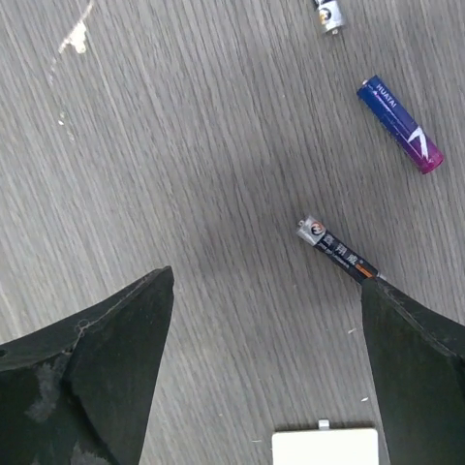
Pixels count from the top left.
Question: how much distance between gripper fingers and the battery at <420, 149>
Report lengths in cm. No need to be exact. Just the number.
Answer: 8

